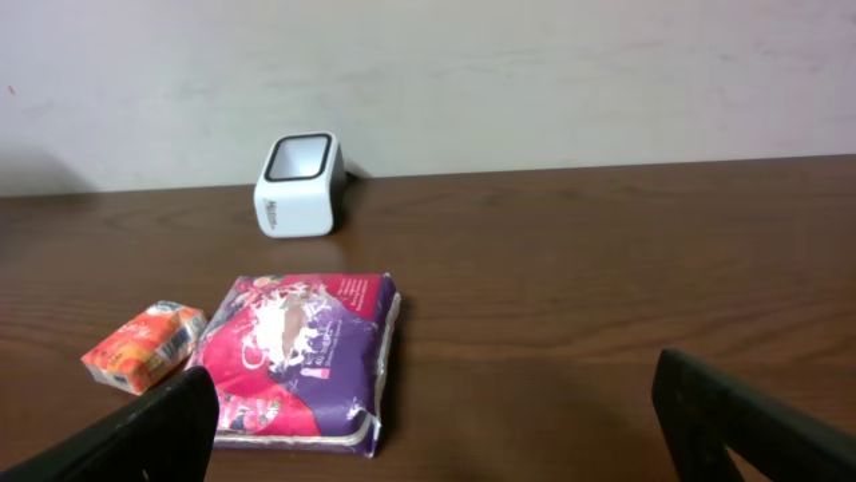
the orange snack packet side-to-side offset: 8.3 inches to the left.
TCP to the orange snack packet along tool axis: 7.3 inches.
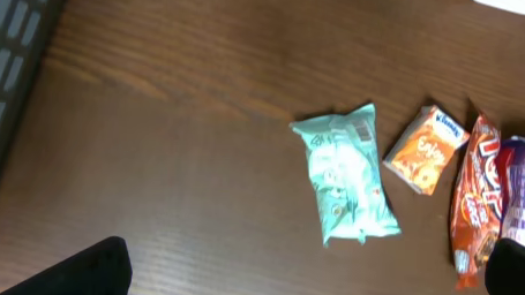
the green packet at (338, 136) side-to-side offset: 1.1 inches to the right.
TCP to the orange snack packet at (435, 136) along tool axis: 9.6 inches.
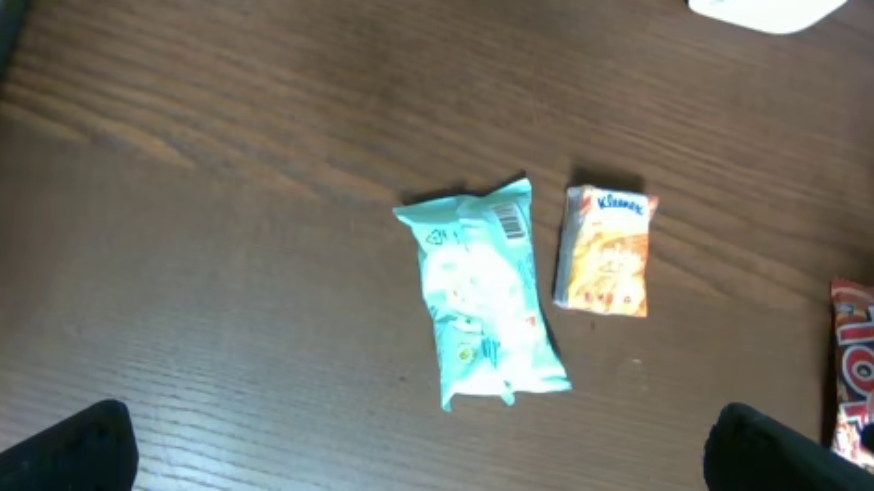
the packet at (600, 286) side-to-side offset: 4.2 inches to the right.
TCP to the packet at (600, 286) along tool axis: 8.9 inches.
